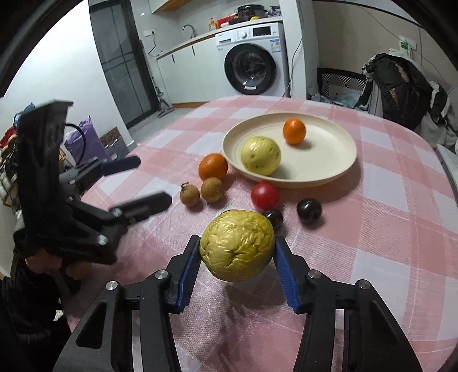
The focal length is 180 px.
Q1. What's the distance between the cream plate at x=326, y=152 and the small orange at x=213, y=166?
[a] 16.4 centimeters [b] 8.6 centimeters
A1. [a] 16.4 centimeters

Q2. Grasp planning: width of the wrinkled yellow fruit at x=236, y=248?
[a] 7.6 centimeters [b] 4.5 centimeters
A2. [b] 4.5 centimeters

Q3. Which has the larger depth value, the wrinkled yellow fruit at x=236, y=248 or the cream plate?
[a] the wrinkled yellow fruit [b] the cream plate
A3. [b] the cream plate

